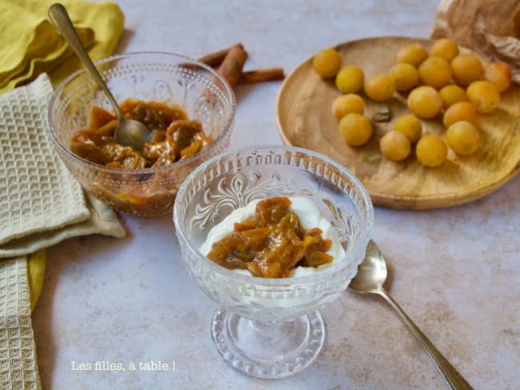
Prompt: From the image, estimate how long the rim of glass cup at [285, 279] really is.
Response: Around 10.7 cm long.

Prompt: The rim of glass cup at [285, 279] is how far from the camera?
Response: Its depth is about 45.8 cm.

Prompt: What's the distance between the whipped cream in glass at [305, 219] and the base of glass goblet at [268, 343]?
Response: Estimated: 8.2 cm.

Prompt: how long is the base of glass goblet actually, not in the image
Response: I'd say 6.8 cm.

